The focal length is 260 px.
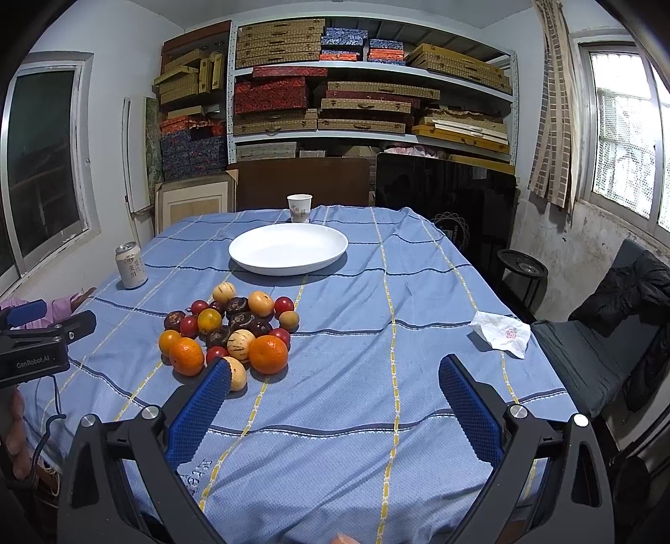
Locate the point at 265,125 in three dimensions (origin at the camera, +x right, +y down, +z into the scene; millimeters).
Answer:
(-434, -968, 1304)

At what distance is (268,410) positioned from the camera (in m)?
0.241

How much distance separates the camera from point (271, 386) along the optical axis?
270 mm

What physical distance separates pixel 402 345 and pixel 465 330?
10.6 centimetres

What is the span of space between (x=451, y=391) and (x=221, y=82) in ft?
6.438

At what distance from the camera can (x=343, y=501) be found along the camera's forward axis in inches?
6.00

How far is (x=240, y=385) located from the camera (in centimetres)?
24.8

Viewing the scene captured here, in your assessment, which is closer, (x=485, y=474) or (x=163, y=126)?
(x=485, y=474)

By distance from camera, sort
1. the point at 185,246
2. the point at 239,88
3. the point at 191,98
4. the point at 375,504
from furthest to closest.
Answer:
1. the point at 191,98
2. the point at 239,88
3. the point at 185,246
4. the point at 375,504

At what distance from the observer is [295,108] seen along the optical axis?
1212 mm

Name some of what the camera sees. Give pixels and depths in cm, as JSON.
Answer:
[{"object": "empty white plate", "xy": [288, 248], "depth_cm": 58.8}, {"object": "drink can", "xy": [131, 265], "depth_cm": 40.9}, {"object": "paper cup", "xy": [300, 207], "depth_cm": 71.4}, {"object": "crumpled tissue", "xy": [503, 334], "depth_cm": 30.4}]

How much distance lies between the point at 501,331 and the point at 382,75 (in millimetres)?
1684

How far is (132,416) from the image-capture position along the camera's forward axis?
0.197 m

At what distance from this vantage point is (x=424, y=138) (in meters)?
1.356

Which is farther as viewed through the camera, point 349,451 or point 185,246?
point 185,246

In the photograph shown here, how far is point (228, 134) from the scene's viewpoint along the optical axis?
1334 mm

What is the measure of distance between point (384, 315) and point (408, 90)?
1585 mm

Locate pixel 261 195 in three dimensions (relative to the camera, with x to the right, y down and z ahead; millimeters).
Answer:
(-470, -560, 1492)
